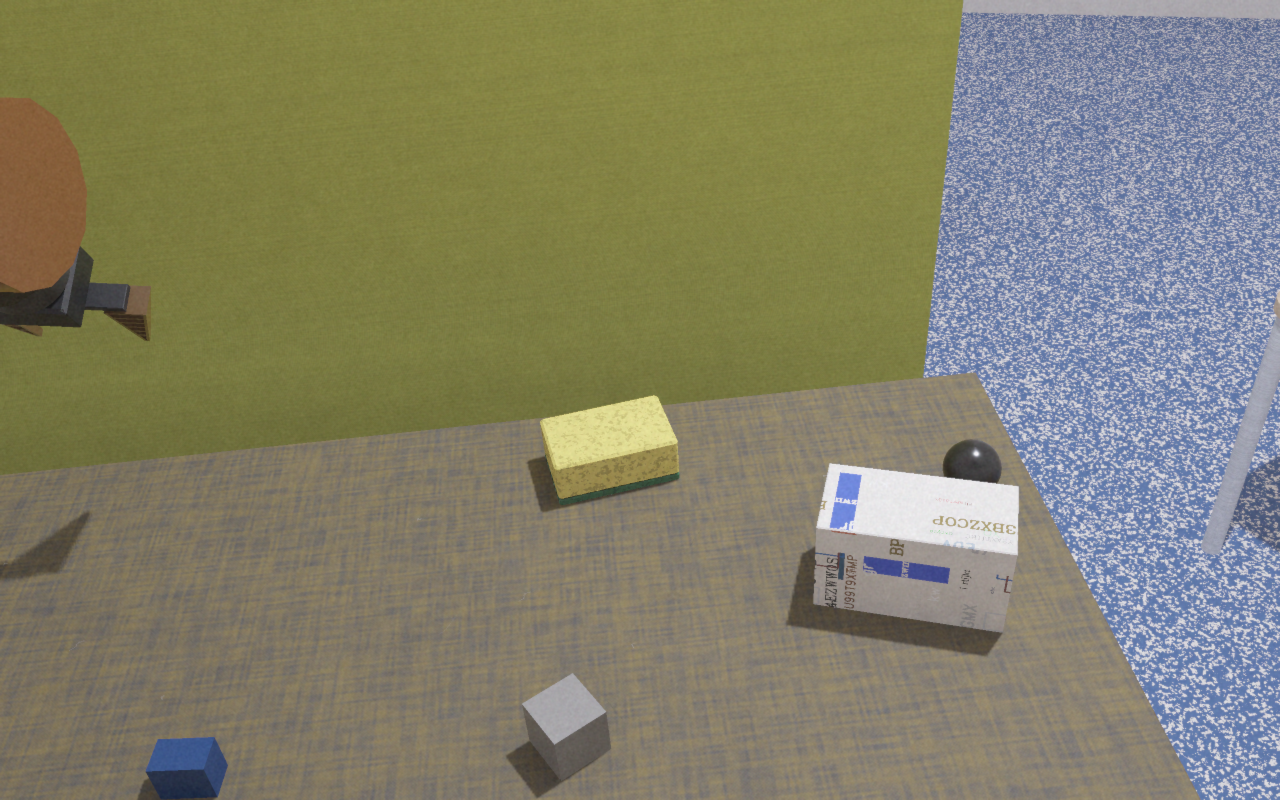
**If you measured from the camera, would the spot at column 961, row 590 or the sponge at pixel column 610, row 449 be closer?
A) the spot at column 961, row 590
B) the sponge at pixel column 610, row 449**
A

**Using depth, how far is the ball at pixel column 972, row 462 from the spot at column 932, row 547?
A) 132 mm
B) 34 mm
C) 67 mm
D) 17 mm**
A

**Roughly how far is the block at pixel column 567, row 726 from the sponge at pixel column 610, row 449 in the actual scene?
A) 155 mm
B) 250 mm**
B

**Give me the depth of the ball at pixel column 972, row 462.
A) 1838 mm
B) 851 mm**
B

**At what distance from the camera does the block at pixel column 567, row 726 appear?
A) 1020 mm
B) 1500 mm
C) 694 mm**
C

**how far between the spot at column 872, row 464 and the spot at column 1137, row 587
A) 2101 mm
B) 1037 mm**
B

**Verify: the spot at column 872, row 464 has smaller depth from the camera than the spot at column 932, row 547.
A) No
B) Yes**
A

